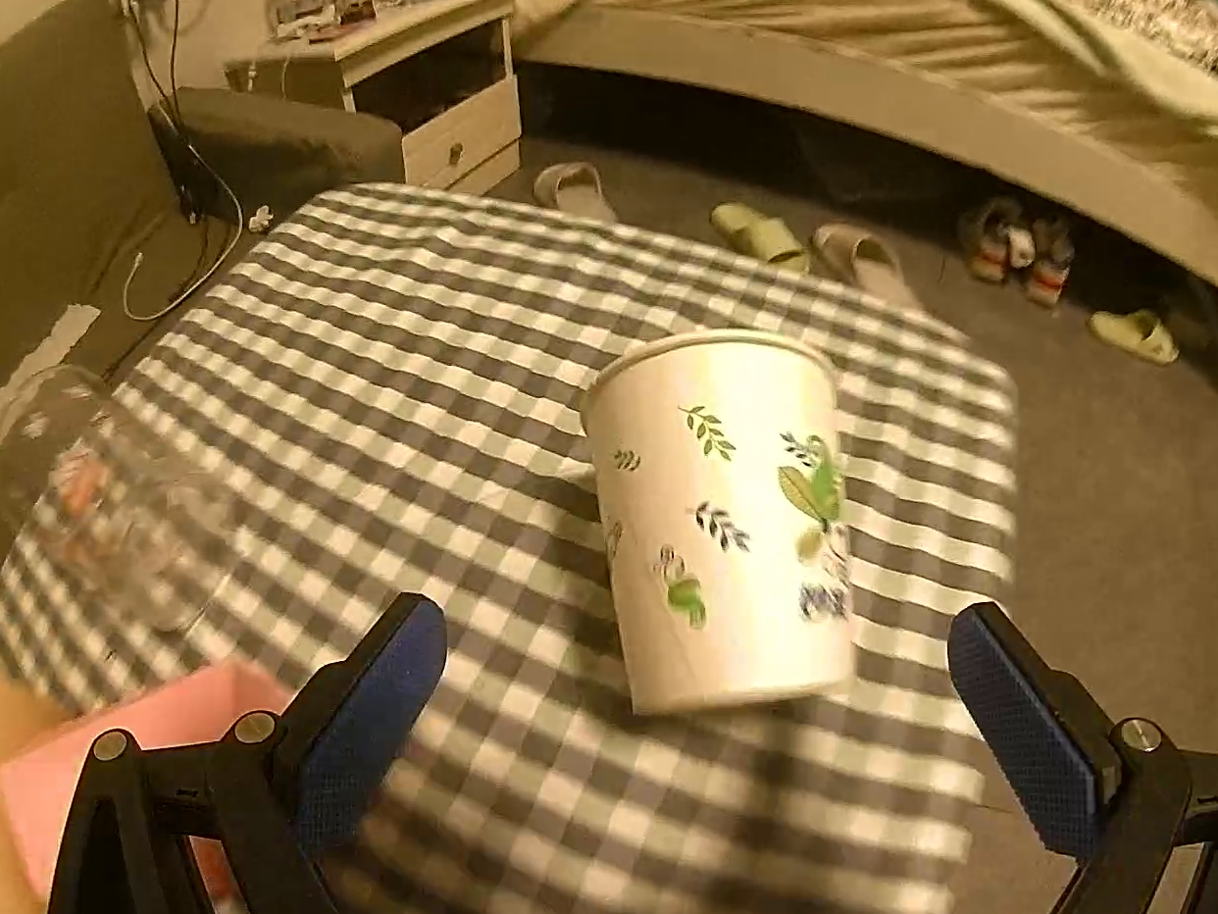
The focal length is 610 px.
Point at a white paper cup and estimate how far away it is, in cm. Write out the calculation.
Location: (713, 430)
Endpoints: (604, 531), (844, 503)
Span in the image = √((844 − 604)² + (531 − 503)²) = 242 px
True span ≈ 5.7 cm
Depth = focal length × true span / span in the image = 610 × 5.7 / 242 = 14.4 cm
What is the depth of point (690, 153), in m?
1.354
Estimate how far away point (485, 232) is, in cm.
27.4
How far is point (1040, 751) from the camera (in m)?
0.070
